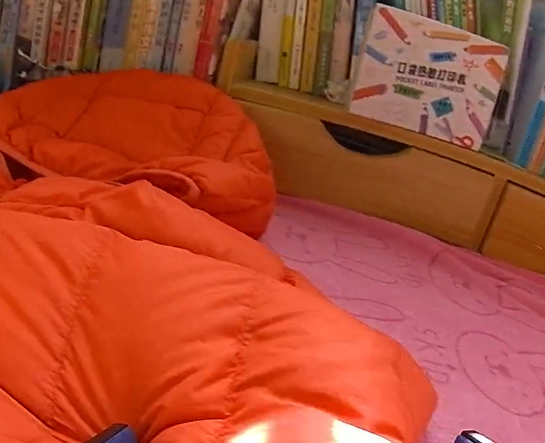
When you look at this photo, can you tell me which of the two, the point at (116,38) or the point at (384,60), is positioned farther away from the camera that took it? point at (116,38)
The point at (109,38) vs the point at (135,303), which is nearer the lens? point at (135,303)
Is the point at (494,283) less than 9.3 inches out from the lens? No.
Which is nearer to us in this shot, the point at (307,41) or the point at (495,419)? point at (495,419)
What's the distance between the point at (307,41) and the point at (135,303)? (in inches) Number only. 13.4
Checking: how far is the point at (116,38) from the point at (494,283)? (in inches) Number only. 16.2
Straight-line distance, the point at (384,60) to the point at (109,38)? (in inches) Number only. 10.5
